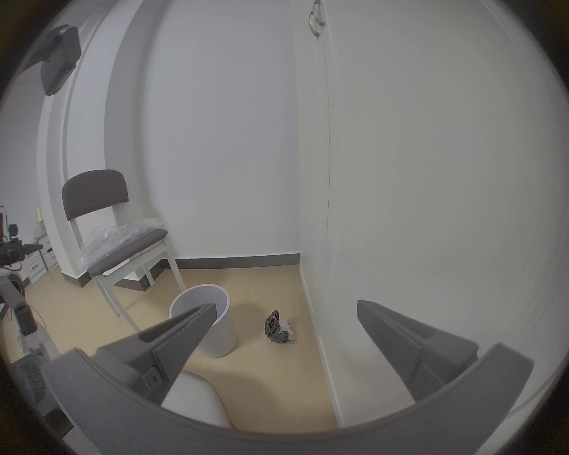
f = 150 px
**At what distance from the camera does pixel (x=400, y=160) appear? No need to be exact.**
It's about 12 centimetres away.

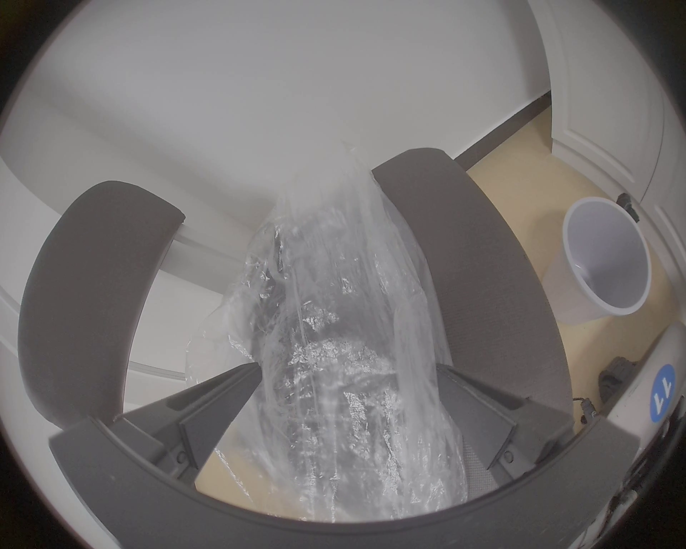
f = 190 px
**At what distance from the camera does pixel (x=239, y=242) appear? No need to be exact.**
It's about 47 centimetres away.

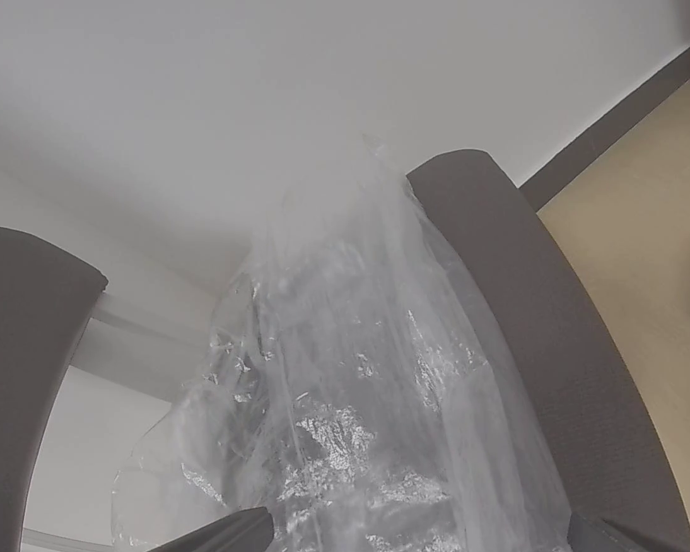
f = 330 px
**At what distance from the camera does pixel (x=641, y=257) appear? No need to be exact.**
It's about 46 centimetres away.

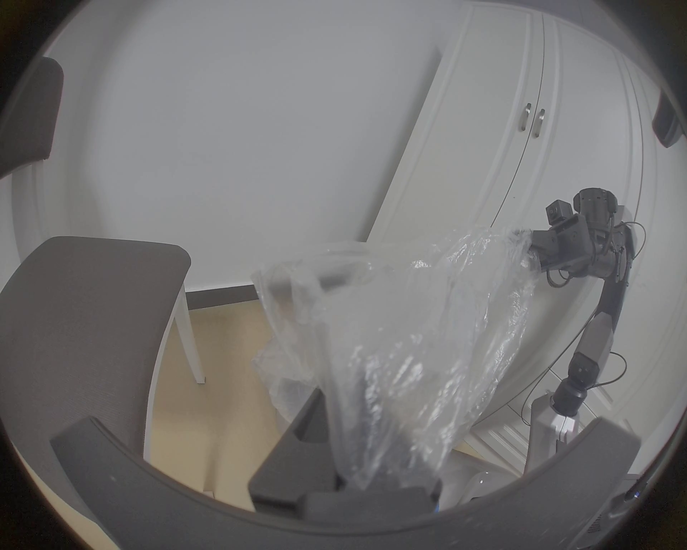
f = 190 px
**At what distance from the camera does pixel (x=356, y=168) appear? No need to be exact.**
It's about 78 centimetres away.

